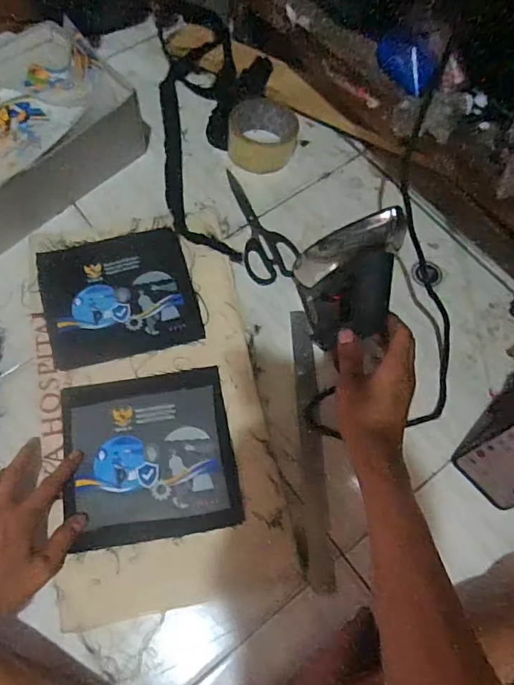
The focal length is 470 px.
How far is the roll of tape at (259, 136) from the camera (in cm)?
69.8
